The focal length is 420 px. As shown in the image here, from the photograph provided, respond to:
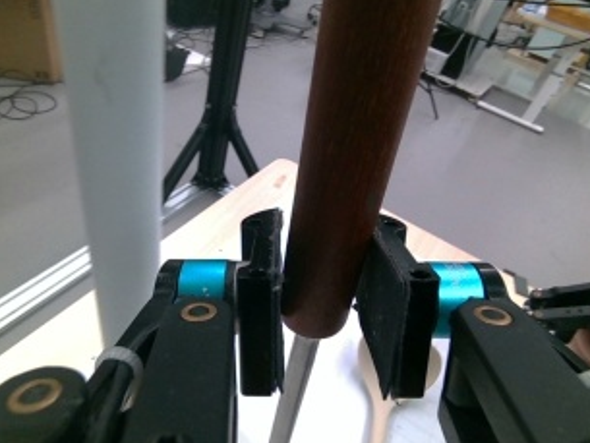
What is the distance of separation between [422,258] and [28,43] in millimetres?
2031

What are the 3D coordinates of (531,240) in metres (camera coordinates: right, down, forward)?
(1.100, 0.091, 1.996)

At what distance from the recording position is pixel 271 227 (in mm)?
99

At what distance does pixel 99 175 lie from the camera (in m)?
0.086

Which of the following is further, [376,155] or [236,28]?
[236,28]

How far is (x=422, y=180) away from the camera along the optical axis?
2173 millimetres

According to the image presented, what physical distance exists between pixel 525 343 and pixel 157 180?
0.078 metres

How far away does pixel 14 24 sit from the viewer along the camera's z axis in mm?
1783

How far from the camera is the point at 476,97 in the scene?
11.077 feet

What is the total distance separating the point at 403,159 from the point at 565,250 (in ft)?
2.906

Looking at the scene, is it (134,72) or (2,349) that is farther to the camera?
(2,349)

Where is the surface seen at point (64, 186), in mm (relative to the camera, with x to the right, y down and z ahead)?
(-820, -124, 1460)

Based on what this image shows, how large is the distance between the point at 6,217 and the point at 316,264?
1499 millimetres

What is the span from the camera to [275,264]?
83mm

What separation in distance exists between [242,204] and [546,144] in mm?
3119

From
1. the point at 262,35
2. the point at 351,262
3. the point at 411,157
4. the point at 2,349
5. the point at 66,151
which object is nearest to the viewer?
the point at 351,262

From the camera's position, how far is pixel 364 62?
0.233 ft

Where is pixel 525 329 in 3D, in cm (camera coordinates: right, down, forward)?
(3.6, 1.7, 6.7)

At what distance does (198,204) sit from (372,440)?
128.6 cm

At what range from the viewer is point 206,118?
148.7 centimetres

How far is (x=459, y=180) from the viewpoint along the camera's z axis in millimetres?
2273

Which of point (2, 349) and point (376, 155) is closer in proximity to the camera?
point (376, 155)

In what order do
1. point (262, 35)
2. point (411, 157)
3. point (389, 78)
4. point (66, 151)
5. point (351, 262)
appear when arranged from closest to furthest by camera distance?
point (389, 78), point (351, 262), point (66, 151), point (411, 157), point (262, 35)
